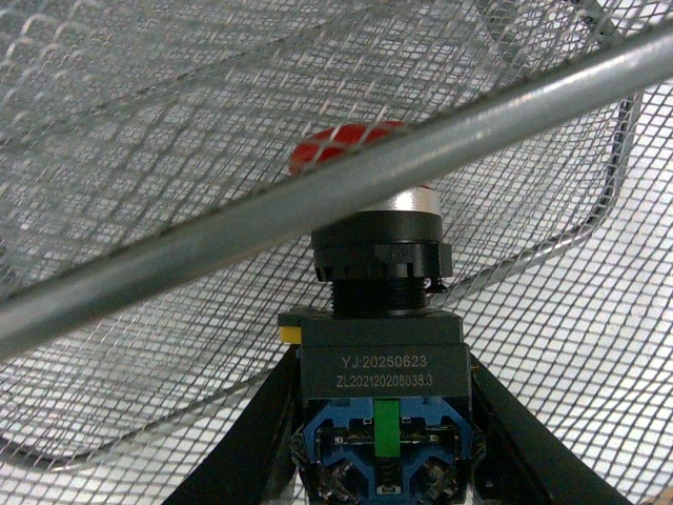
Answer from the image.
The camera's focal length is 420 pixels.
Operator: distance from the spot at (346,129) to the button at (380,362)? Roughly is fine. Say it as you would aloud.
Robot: Five centimetres.
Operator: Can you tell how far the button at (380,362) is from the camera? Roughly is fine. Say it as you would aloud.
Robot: Eight centimetres.
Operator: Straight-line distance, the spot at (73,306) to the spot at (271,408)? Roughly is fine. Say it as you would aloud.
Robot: Four centimetres.
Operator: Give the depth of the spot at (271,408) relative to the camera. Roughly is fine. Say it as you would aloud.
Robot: Seven centimetres.
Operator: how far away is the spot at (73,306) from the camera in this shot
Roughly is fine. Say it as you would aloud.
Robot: Eight centimetres.
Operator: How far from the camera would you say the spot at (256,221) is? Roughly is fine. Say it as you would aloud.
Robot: Eight centimetres.
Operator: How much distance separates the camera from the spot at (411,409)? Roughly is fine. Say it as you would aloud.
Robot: Eight centimetres.
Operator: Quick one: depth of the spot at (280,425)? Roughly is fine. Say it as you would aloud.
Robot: Seven centimetres.
